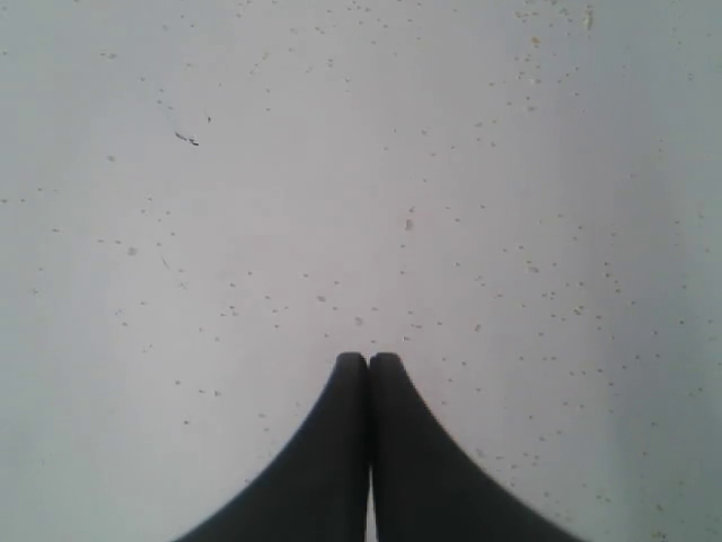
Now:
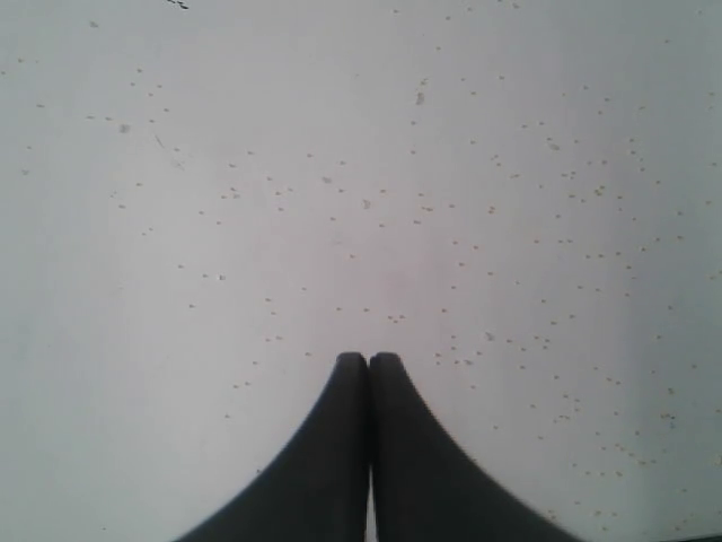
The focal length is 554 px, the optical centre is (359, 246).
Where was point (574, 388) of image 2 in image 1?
[565, 510]
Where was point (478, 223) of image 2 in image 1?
[466, 340]
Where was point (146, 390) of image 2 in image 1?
[137, 511]
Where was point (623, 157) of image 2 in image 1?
[598, 280]
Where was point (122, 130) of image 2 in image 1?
[130, 253]
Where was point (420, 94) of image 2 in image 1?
[408, 220]
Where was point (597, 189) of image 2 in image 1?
[576, 309]
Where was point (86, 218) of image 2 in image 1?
[89, 336]
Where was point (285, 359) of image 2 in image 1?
hidden
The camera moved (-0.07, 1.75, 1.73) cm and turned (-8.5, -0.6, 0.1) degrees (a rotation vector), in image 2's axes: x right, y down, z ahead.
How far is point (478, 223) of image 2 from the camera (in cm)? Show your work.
In image 1: (466, 340)
Lens distortion: small
With the camera's turn undone = (466, 340) rotated by (8.5, 0.6, -0.1) degrees = (471, 257)
Parallax in y = 257 - 223 = 34 px
Pixels from centre = 257 - 246 = 11 px
Depth = (focal length × move down - pixels from centre × move ahead) / parallax = (554 × 1.75 - 11 × 1.73) / 34 = (969.5 - 19.03) / 34 = 950.47 / 34 = 28.0 cm
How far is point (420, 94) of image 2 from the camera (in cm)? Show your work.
In image 1: (408, 220)
Lens distortion: small
With the camera's turn undone = (408, 220) rotated by (8.5, 0.6, -0.1) degrees = (415, 136)
Parallax in y = 136 - 94 = 42 px
Pixels from centre = 136 - 246 = -110 px
Depth = (focal length × move down - pixels from centre × move ahead) / parallax = (554 × 1.75 - (-110) × 1.73) / 42 = (969.5 - (-190.3)) / 42 = 1159.8 / 42 = 27.6 cm
